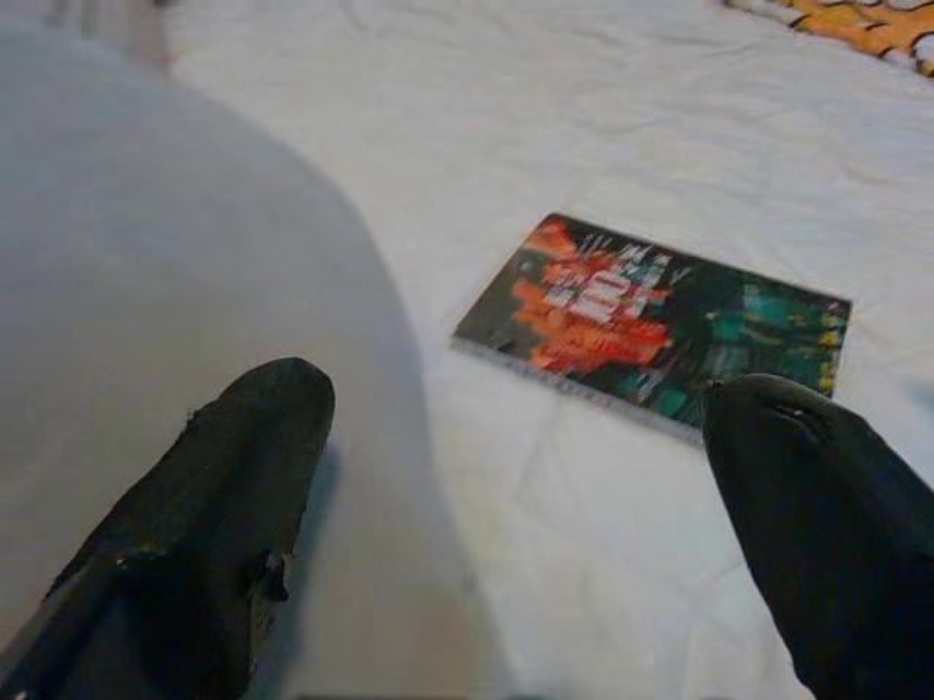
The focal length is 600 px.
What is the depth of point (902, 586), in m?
0.06
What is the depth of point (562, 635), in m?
0.25
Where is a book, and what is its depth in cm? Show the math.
Position in the image: (628, 321)
Opposite edges: (488, 285), (832, 388)
Span in the image = sqrt((832 - 488)^2 + (388 - 285)^2) = 359 px
Actual span ≈ 20.7 cm
Distance from the camera = focal length * actual span / span in the image = 600 * 20.7 / 359 = 34.6 cm
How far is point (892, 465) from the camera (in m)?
0.07
